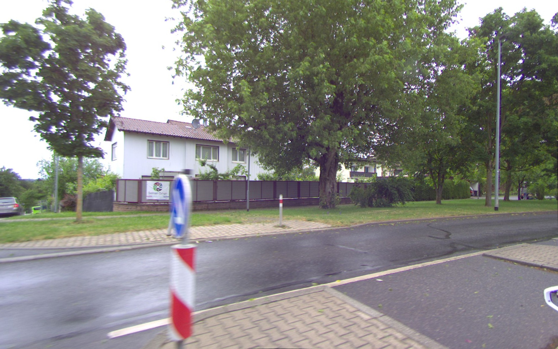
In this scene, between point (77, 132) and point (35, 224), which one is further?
point (77, 132)

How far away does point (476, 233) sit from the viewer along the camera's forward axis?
8001 mm

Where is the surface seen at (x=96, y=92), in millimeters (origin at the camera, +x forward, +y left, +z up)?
(8928, 5746, 2514)

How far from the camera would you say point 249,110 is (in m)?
11.0

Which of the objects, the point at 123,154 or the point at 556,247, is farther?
the point at 123,154

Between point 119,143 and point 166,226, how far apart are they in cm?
2086

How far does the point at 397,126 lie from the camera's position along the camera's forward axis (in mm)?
15642

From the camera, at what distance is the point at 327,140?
462 inches

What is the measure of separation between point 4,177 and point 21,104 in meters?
83.3

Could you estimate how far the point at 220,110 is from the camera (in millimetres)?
11950

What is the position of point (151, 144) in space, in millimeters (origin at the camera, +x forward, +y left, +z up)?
(26042, 11806, 2755)

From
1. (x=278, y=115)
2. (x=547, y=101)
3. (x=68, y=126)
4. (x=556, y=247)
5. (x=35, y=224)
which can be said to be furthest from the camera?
(x=547, y=101)

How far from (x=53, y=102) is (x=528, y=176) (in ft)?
139

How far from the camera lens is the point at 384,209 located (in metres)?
13.2

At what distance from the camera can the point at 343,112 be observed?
1397cm

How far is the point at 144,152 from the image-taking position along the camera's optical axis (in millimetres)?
25318

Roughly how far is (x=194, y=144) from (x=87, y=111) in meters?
19.2

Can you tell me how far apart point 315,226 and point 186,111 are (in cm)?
806

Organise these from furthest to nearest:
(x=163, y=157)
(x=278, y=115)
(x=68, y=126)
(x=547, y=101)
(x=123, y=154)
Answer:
1. (x=163, y=157)
2. (x=123, y=154)
3. (x=547, y=101)
4. (x=278, y=115)
5. (x=68, y=126)

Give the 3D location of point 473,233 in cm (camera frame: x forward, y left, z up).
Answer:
(800, -539, -152)

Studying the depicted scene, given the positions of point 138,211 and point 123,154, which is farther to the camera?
point 123,154

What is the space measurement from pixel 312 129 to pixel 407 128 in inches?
264

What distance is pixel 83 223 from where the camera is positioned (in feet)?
28.1
